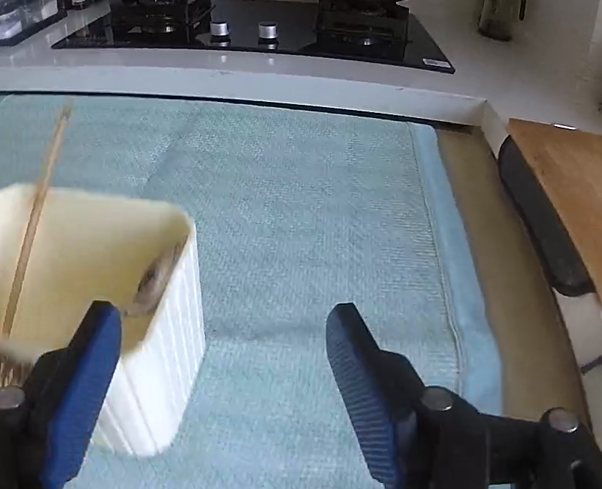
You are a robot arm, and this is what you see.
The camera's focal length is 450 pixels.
> how far away is the point at <91, 177> from the camera in this shot
0.505 m
> how far past the point at <526, 178> is the point at <155, 124>, depth-wise
0.137 m
> I want to know how far the point at <354, 288> is from the camera.
0.414 m
